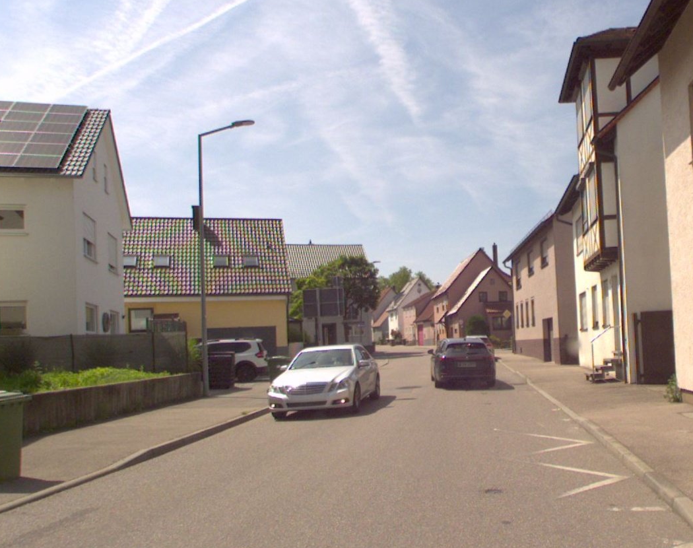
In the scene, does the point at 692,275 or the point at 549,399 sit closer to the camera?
the point at 692,275

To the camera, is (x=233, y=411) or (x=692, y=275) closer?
(x=692, y=275)

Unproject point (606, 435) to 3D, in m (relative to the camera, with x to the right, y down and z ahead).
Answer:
(3.51, 2.14, 8.04)

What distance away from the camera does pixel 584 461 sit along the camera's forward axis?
6955 millimetres

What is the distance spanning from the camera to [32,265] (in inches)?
832

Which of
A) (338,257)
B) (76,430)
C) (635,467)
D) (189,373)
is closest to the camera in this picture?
(635,467)

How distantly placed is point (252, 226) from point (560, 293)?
1866 centimetres

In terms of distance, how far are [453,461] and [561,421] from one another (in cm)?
393

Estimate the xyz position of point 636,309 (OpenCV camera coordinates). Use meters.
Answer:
(7.58, 0.89, 15.64)

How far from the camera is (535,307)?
3319 cm

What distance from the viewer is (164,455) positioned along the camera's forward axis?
1001 centimetres

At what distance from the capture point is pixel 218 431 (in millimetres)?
12132

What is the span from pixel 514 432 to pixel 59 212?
16.9m

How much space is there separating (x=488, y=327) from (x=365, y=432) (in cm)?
5550

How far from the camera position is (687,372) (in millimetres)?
10662

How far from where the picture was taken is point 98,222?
24697 millimetres

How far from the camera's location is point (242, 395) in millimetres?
19190

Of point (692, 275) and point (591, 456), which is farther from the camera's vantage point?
point (692, 275)

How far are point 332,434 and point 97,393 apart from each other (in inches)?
230

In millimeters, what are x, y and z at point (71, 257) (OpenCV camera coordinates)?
(-8144, -385, 21305)

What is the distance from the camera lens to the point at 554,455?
7.37 meters

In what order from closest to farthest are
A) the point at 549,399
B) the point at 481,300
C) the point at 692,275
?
the point at 692,275
the point at 549,399
the point at 481,300

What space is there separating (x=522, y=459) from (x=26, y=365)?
15.3 meters
